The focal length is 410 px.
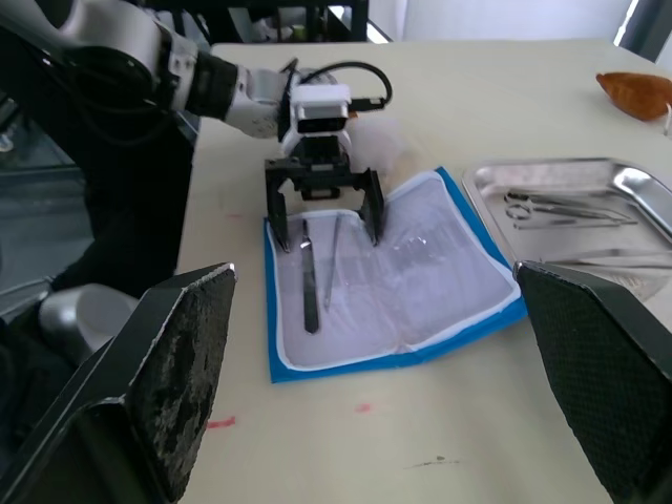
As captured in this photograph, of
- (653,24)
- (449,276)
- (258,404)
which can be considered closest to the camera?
(258,404)

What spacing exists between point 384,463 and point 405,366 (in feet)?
0.206

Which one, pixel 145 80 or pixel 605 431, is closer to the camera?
pixel 605 431

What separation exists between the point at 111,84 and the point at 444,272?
308mm

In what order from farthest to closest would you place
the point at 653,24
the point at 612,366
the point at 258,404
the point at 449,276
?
the point at 653,24 → the point at 449,276 → the point at 258,404 → the point at 612,366

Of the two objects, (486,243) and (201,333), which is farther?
(486,243)

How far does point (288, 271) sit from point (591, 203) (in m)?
0.329

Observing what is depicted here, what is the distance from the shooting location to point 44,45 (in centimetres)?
29.5

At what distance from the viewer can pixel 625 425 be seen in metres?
0.064

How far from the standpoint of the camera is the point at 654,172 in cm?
46.6

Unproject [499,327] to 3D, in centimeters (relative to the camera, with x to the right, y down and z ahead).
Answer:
(11.2, 5.4, 28.2)

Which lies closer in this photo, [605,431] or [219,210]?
[605,431]

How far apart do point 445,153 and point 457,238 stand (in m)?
0.154

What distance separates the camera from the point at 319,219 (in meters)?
0.364

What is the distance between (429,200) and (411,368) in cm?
16.7

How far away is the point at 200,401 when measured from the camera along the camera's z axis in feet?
0.238

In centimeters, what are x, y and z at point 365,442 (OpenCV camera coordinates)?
(1.7, 11.1, 23.3)

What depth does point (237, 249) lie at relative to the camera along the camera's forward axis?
34.0 centimetres

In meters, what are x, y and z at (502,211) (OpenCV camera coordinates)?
(0.163, -0.037, 0.402)

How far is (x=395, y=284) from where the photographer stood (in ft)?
1.042

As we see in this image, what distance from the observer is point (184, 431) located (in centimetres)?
6.7

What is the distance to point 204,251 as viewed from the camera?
338mm

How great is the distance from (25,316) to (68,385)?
15.21 inches
